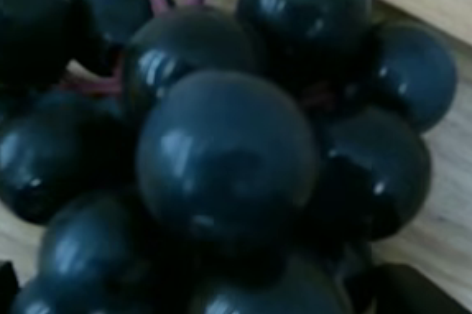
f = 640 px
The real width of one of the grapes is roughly 2.1 centimetres.
